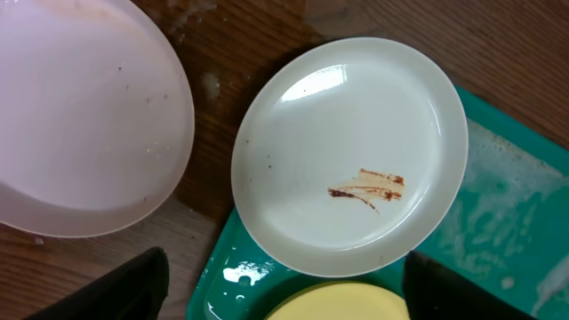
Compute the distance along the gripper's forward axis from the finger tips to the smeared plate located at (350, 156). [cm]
14.0 centimeters.
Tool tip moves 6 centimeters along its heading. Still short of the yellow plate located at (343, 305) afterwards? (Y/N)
Y.
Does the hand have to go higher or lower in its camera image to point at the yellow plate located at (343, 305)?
Down.
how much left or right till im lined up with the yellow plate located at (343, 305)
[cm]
5.4 centimeters to the right.
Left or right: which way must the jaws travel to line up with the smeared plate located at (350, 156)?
Right.
